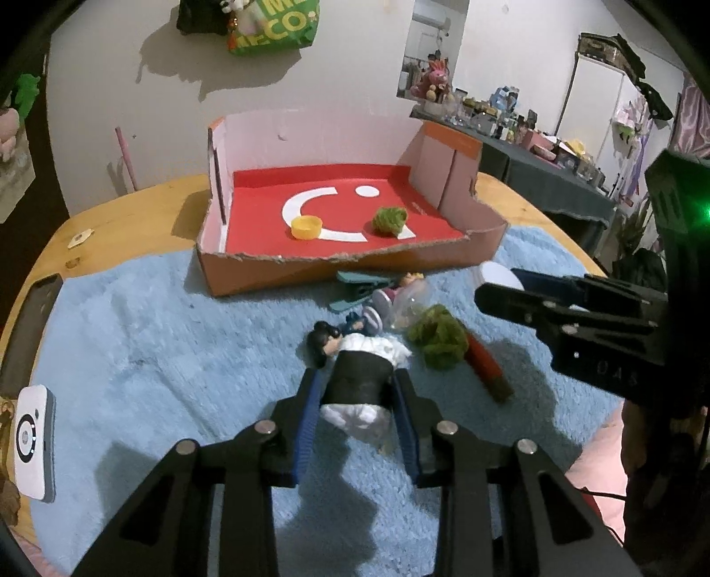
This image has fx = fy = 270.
Input: Who's farther from the camera here, the spot at (161, 312) or the spot at (306, 377)? Tell me briefly.
Output: Farther: the spot at (161, 312)
Input: Who's farther from the camera here, the spot at (364, 492) or the spot at (456, 410)? Tell me briefly.
Output: Farther: the spot at (456, 410)
Input: Who's farther from the camera here, the spot at (273, 425) or the spot at (500, 346)? Tell me briefly.
Output: Farther: the spot at (500, 346)
Input: Tell me the distance from the viewpoint to the spot at (258, 179). Tell me briefly.
Output: Around 12.5 inches.
Input: how far between the spot at (306, 377) and the spot at (258, 179)
Tell me briefly.
Output: Around 12.0 inches, point to point.
